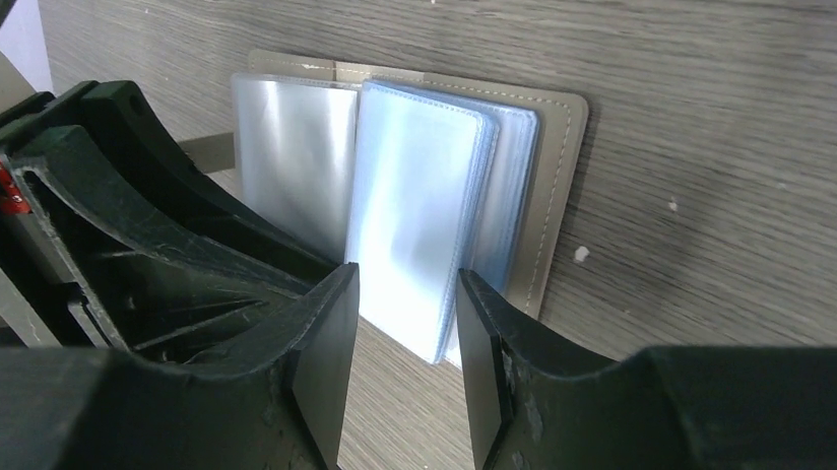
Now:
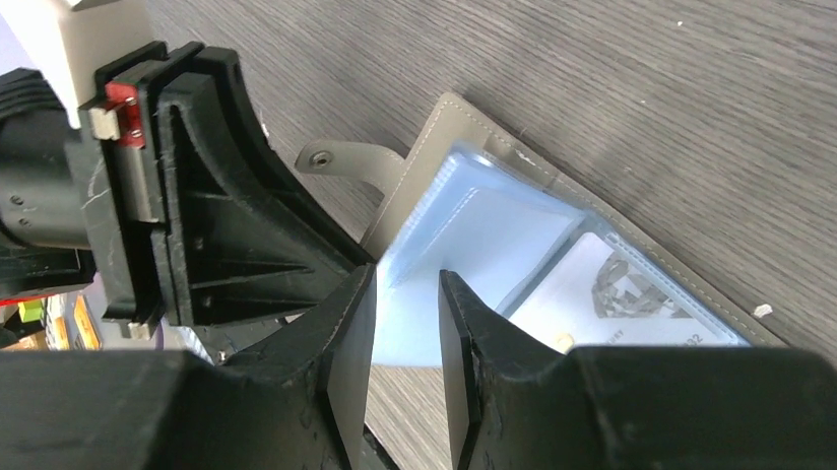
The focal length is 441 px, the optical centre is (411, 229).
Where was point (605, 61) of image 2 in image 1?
[393, 53]
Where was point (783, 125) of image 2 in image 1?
[535, 66]
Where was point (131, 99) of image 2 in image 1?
moved
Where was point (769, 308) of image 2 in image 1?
[586, 248]
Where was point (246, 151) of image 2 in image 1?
moved
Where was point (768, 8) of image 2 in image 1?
out of view
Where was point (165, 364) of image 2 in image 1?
on the gripper
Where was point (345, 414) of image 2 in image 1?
on the gripper
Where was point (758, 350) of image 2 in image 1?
on the gripper
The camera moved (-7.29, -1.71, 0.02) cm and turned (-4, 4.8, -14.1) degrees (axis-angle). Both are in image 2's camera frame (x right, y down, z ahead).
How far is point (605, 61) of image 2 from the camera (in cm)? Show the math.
In image 1: (393, 53)
Lens distortion: small
Corrected for the turn = (393, 53) rotated by (4, -4.8, 14.1) degrees = (404, 12)
Parallax in x = 404 − 605 = -201 px
Pixels from centre = 404 − 411 = -7 px
Depth = (focal length × move right − pixels from centre × move ahead) ÷ parallax = (441 × (-7.29) − (-7) × 0.02) ÷ (-201) = (-3214.89 − (-0.14)) ÷ (-201) = -3214.75 ÷ (-201) = 16.0 cm
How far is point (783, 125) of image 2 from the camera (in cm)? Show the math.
In image 1: (535, 66)
Lens distortion: small
Corrected for the turn = (535, 66) rotated by (4, -4.8, 14.1) degrees = (538, 66)
Parallax in x = 538 − 783 = -245 px
Pixels from centre = 538 − 411 = 127 px
Depth = (focal length × move right − pixels from centre × move ahead) ÷ parallax = (441 × (-7.29) − 127 × 0.02) ÷ (-245) = (-3214.89 − 2.54) ÷ (-245) = -3217.43 ÷ (-245) = 13.1 cm
